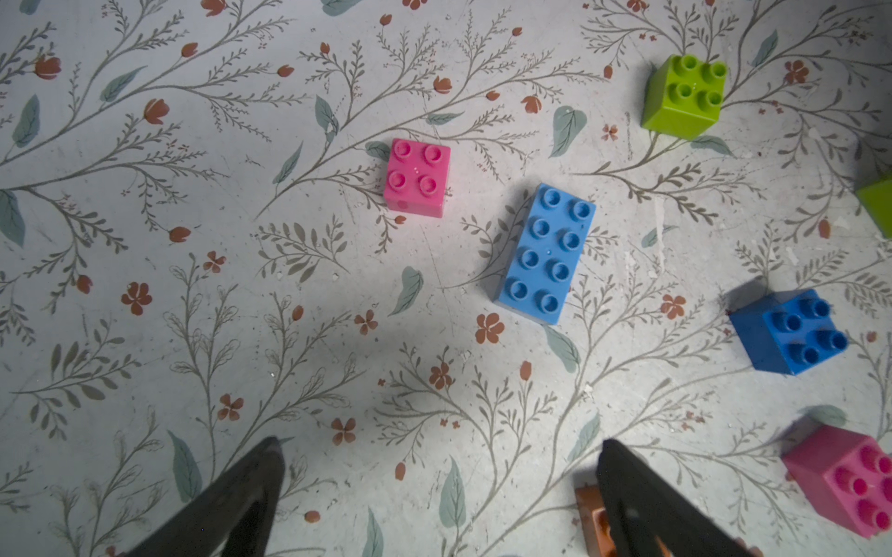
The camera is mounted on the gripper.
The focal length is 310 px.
> Ranking the objects by how close they appear to the image's bottom edge, closest first, does the pink brick at pixel <417, 178> rank above the orange brick at pixel <592, 516>?
no
> In a horizontally flipped copy of this photo, is the orange brick at pixel <592, 516> to the left or right of the pink brick at pixel <417, 178>?
left
> If a divider were set up midway between the pink brick at pixel <417, 178> and the orange brick at pixel <592, 516>, which compartment would the pink brick at pixel <417, 178> end up in, from the camera's view: right or left?
left
